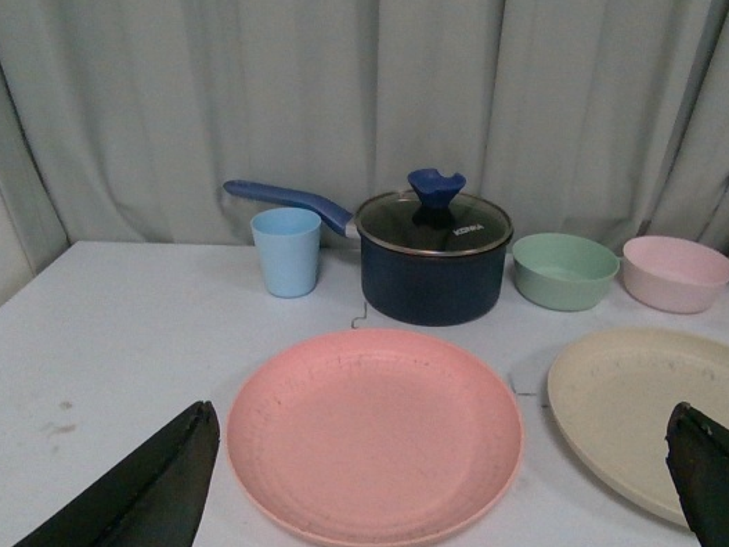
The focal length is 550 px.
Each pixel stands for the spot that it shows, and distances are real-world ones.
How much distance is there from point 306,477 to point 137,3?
1.578 feet

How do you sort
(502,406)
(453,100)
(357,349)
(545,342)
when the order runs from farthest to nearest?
(453,100), (545,342), (357,349), (502,406)

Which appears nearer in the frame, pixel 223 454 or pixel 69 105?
pixel 223 454

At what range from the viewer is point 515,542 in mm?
361

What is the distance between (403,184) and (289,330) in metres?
0.22

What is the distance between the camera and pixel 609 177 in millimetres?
657

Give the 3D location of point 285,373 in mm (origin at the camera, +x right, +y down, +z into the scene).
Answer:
(-68, 87, 482)

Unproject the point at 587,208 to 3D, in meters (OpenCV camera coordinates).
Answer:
(0.276, -0.080, 0.677)

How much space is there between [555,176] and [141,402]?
19.70 inches

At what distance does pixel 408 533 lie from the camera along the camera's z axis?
0.36 m

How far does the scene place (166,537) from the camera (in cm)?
8.2

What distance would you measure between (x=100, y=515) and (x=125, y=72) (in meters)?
0.63

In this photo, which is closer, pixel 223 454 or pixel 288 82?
pixel 223 454

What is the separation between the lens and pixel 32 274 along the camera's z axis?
677 millimetres

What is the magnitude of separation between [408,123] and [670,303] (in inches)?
13.85

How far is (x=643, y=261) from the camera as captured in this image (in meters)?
0.67

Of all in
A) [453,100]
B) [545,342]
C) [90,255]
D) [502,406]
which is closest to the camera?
[502,406]

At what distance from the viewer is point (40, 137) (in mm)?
651

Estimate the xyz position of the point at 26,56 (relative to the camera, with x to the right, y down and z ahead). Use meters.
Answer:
(-0.355, -0.228, 0.594)

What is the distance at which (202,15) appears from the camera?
1.886 feet

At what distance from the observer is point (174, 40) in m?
0.58

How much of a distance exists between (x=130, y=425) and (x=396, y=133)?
400 millimetres
